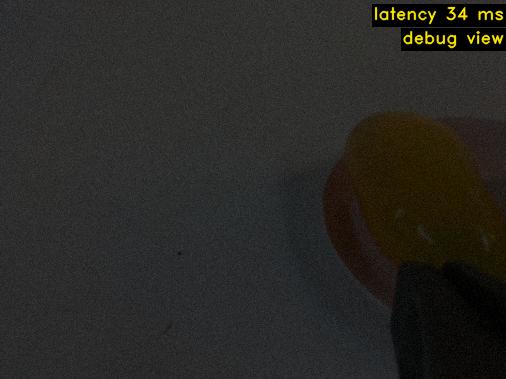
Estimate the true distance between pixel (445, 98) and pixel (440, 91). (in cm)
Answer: approximately 1.1 centimetres
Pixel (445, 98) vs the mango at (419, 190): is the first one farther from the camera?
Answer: yes
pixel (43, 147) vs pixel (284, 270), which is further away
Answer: pixel (43, 147)
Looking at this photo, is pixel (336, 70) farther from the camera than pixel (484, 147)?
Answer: yes
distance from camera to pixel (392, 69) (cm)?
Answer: approximately 43.1 centimetres
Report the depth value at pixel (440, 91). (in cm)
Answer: approximately 40.0 centimetres
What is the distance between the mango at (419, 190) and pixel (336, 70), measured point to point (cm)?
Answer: approximately 24.2 centimetres
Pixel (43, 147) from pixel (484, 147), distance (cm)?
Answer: approximately 31.7 centimetres
